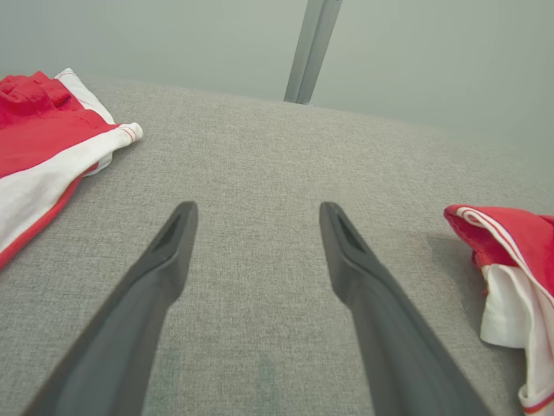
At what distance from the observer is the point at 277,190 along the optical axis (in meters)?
0.26

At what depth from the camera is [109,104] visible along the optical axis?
1.002ft

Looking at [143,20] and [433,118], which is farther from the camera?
[433,118]

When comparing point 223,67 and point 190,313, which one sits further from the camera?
point 223,67

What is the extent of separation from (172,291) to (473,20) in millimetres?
882

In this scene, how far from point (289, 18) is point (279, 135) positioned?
0.44 meters

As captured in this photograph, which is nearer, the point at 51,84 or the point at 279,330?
the point at 279,330

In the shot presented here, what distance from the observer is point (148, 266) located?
0.249ft

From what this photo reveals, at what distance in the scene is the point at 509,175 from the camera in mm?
384

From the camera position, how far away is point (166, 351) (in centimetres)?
15.2

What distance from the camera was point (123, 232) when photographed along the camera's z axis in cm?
19.1

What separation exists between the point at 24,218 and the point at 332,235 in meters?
0.18

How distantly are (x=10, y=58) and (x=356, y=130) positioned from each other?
2.431 ft

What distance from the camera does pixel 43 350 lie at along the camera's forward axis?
0.14 m

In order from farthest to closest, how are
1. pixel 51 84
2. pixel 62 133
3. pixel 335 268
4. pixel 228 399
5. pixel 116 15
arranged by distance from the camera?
pixel 116 15 > pixel 51 84 > pixel 62 133 > pixel 228 399 > pixel 335 268

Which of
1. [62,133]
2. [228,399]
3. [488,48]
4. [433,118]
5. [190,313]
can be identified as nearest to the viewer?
[228,399]

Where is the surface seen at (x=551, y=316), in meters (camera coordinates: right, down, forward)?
(0.154, 0.061, 0.181)

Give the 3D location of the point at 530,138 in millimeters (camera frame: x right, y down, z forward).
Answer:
(746, -206, 935)

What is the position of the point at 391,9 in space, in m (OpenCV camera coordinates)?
(0.245, -0.424, 0.649)

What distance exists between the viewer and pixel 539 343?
0.18 m

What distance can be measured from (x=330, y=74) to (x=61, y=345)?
0.74 m

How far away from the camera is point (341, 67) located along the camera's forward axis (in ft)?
2.37

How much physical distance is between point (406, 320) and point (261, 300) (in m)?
0.12
